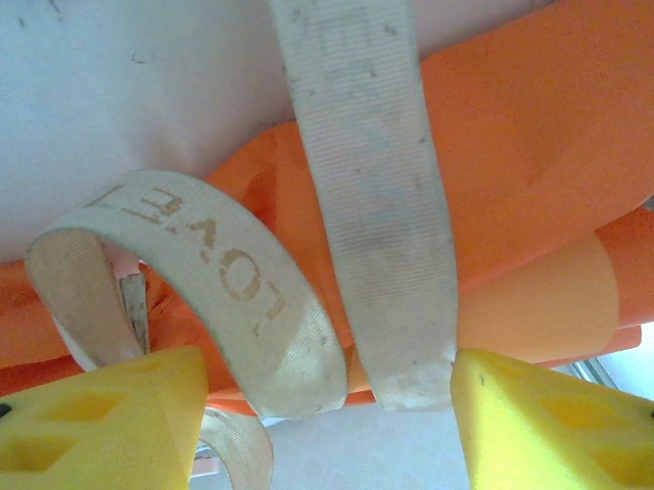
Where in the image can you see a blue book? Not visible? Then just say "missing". missing
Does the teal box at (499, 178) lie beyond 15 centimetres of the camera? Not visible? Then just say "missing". missing
Which of the two, the point at (455, 192) or the point at (447, 429), is further from the camera? the point at (447, 429)
I need to know if the point at (435, 295) is closer than 20 centimetres to the camera. yep
Locate a ribbon and estimate the distance from the camera (cm). Not visible? Then just say "missing". (364, 185), 8.1 centimetres
